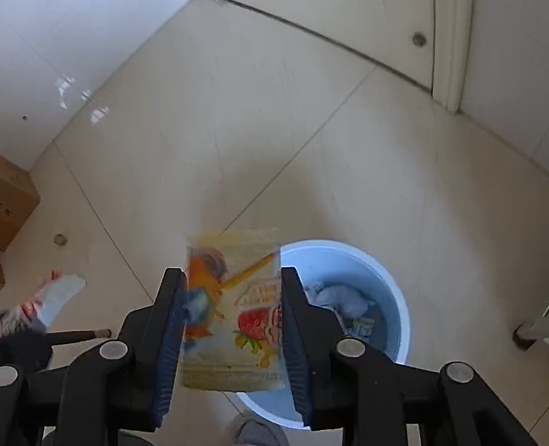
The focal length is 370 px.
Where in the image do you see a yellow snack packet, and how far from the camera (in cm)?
[231, 311], 10.8 cm

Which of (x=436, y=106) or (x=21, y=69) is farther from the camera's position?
(x=21, y=69)

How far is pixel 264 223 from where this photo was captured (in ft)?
2.76

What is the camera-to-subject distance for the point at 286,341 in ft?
0.33

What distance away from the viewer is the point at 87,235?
0.97 metres

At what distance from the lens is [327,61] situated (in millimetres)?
935

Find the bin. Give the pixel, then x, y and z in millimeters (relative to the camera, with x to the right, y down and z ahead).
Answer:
(389, 299), at (153, 102, 468)

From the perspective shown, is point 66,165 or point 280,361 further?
point 66,165

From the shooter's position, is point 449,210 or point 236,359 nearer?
point 236,359

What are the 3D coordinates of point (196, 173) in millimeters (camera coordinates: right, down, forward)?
(-200, -127, 937)

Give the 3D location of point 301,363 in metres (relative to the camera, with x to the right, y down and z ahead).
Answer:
(0.007, 0.033, 0.083)

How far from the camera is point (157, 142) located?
3.316 feet

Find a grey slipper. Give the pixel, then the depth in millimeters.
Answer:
(261, 443), 621 millimeters

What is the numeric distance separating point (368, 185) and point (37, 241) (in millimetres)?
1011

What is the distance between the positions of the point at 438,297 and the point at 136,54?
1.24 metres

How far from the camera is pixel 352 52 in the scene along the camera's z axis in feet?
3.03

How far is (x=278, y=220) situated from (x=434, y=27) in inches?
21.31

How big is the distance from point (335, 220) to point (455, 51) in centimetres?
43.9

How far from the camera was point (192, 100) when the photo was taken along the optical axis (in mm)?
1030

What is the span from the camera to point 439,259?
704mm
